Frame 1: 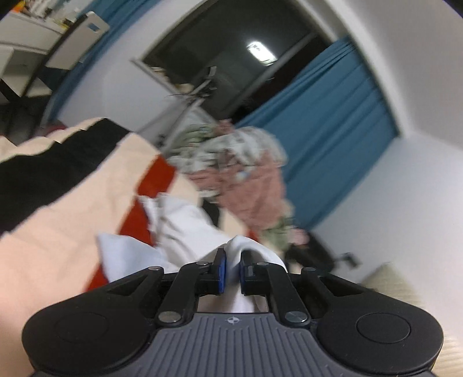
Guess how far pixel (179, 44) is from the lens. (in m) 1.38m.
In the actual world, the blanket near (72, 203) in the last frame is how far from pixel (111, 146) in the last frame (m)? 0.26m.
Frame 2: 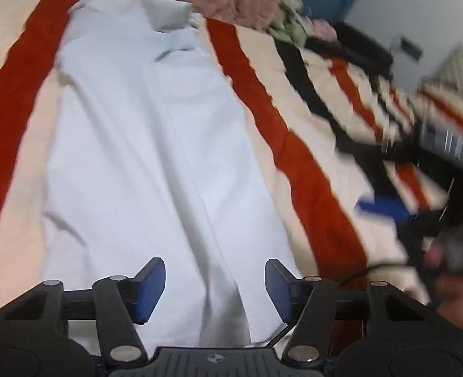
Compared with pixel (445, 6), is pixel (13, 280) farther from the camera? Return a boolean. False
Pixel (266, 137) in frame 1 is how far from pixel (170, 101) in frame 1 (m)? 0.81m.
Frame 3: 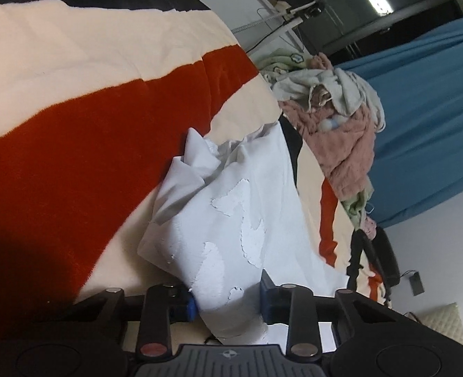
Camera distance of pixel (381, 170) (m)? 1.74m.
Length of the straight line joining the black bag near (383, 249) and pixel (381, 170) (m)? 0.61m.
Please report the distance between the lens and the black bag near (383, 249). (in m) 1.72m.
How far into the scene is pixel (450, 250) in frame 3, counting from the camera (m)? 1.37m.
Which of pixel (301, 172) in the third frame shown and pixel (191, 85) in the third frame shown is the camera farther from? Pixel (301, 172) in the third frame shown.
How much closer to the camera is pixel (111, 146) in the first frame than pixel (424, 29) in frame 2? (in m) 0.91m.
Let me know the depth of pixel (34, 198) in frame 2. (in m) 0.21m.
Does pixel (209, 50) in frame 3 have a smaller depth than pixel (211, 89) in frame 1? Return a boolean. True
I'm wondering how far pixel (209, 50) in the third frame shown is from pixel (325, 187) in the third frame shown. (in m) 0.45m.
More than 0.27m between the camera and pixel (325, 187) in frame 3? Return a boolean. True
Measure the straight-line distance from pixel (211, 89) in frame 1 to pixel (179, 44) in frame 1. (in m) 0.68m.
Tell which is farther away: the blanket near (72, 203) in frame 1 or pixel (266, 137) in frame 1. Pixel (266, 137) in frame 1.
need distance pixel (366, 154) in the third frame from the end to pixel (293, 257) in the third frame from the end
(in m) 1.50m.
